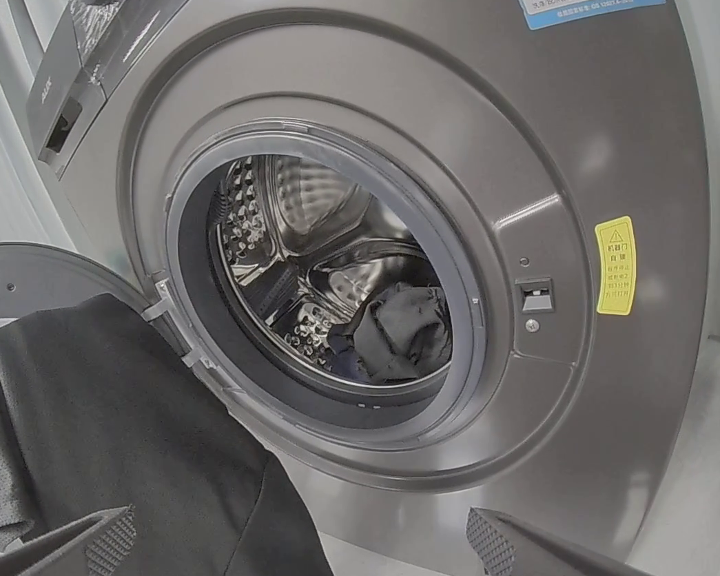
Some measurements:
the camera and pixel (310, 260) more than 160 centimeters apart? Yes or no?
no
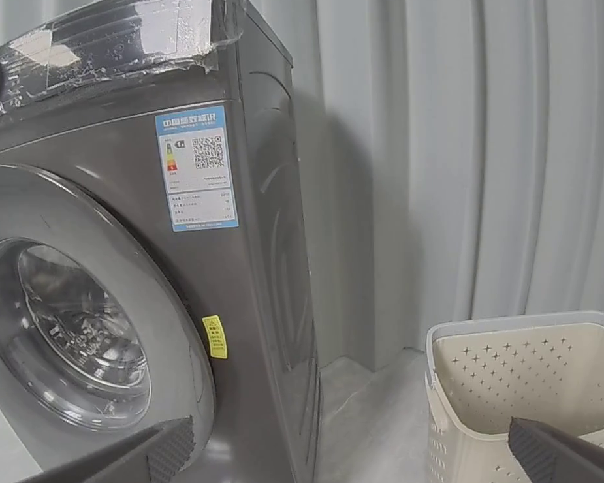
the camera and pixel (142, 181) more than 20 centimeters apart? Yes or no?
yes
